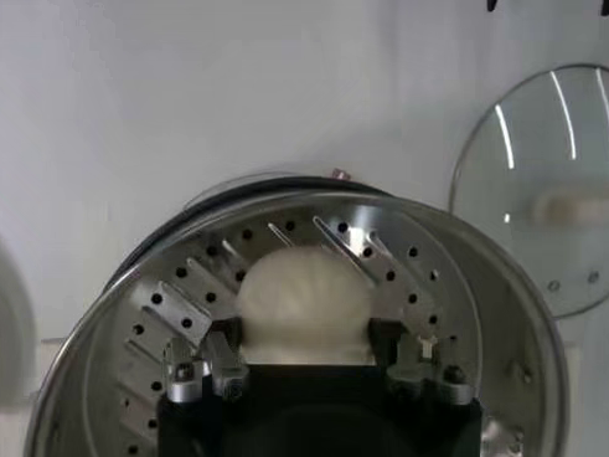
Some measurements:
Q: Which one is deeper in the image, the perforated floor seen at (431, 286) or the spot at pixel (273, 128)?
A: the spot at pixel (273, 128)
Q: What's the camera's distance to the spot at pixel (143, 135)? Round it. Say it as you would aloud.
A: thirty-six centimetres
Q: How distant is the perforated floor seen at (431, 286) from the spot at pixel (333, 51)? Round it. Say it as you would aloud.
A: twenty-four centimetres
